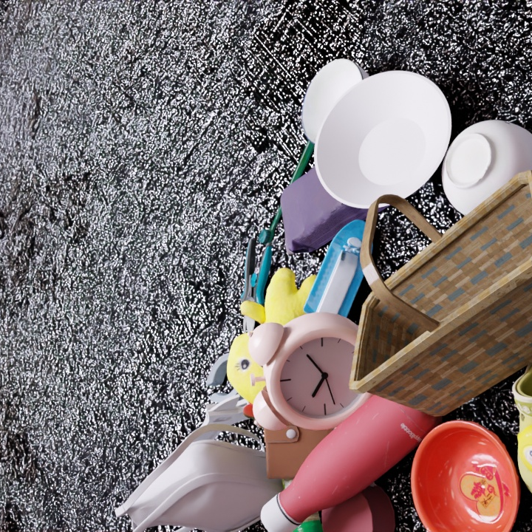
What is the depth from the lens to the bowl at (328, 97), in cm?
91.1
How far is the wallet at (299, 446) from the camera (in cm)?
85.6
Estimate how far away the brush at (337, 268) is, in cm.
85.3
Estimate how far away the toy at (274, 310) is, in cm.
90.6
